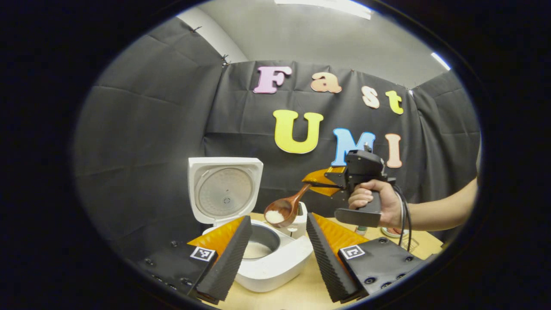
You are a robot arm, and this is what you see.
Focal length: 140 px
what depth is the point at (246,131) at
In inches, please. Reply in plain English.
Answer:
Its depth is about 37.5 inches.
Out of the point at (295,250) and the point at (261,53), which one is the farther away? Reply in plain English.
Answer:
Looks like the point at (261,53).
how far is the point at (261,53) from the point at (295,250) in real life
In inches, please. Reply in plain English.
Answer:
Best guess: 121.9 inches.
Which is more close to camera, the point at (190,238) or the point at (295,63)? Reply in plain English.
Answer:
The point at (190,238) is closer.
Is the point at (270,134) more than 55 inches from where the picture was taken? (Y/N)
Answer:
N
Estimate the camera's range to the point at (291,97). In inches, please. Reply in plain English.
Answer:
Depth: 37.7 inches.
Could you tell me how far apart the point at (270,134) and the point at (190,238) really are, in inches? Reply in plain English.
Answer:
Around 43.7 inches, point to point.
